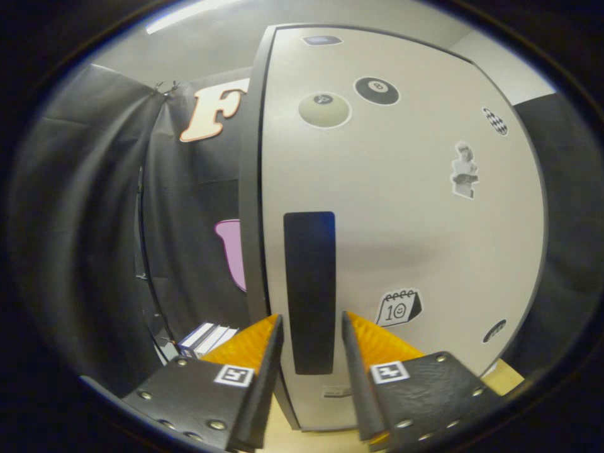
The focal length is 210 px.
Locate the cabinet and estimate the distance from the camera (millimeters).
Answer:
[249, 207], 153 millimeters

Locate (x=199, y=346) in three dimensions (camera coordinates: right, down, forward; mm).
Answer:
(-263, 337, 381)

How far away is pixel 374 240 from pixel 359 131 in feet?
0.326

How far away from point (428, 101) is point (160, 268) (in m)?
0.867

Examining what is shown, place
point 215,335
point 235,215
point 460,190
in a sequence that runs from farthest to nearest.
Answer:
point 235,215, point 215,335, point 460,190

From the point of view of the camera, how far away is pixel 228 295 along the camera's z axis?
0.617m

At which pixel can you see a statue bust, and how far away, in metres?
[464,170], 0.138 metres

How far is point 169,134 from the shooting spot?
62.4 cm

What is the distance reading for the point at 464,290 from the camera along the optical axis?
146 millimetres

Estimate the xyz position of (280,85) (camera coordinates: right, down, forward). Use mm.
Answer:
(-22, -149, 146)

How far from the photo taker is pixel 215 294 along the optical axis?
0.622 meters

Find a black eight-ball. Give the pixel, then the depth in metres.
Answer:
(377,90), 0.139 metres

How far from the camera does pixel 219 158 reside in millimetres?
608

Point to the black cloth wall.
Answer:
(95,220)

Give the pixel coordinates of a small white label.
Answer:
[336, 392]

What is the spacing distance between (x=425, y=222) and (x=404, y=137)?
3.26 inches

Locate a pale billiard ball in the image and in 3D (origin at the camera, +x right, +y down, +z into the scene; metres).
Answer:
(324, 109), at (0.017, -0.110, 0.143)

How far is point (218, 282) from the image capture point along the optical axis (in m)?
0.620

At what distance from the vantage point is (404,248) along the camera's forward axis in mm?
146

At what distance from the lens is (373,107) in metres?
0.140

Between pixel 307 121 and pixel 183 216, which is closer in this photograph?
pixel 307 121

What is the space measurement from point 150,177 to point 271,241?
772mm

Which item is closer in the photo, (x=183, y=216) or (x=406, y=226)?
(x=406, y=226)
